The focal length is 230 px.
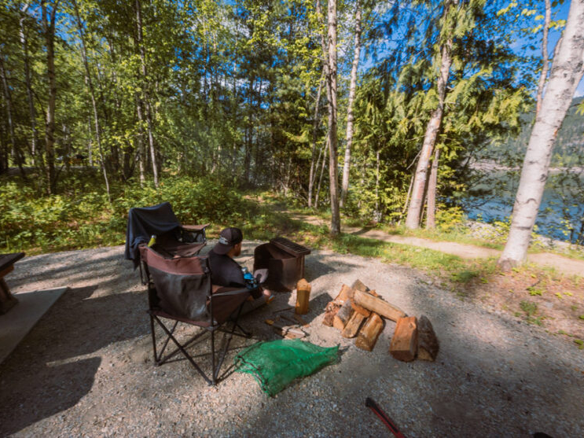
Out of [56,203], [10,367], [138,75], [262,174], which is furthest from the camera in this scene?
[262,174]

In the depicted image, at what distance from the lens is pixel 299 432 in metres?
1.85

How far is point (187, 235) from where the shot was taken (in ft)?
16.0

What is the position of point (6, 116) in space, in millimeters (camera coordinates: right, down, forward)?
(-14879, -5313, 11006)

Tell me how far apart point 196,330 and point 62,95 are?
785 inches

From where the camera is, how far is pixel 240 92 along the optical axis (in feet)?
57.8

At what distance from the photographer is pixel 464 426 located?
2004 mm

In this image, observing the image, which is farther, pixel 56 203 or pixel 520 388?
pixel 56 203

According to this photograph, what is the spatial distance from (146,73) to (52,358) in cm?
936

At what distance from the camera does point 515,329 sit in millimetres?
3425

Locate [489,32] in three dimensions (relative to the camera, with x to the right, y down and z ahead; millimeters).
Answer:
(6924, -6591, 8302)

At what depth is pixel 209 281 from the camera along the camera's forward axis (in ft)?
6.97

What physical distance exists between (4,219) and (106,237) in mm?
2254

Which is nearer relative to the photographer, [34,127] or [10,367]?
[10,367]

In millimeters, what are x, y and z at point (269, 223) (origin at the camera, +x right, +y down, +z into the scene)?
(-908, 176, 8459)

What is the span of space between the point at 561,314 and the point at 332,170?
17.0ft

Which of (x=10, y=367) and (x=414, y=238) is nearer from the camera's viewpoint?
(x=10, y=367)

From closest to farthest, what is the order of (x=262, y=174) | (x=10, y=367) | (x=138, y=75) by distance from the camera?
(x=10, y=367)
(x=138, y=75)
(x=262, y=174)

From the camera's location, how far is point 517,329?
3.41 metres

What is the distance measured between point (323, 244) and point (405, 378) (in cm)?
457

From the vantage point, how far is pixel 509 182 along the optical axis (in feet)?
40.4

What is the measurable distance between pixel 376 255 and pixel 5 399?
6.48 metres

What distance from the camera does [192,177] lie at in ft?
35.2
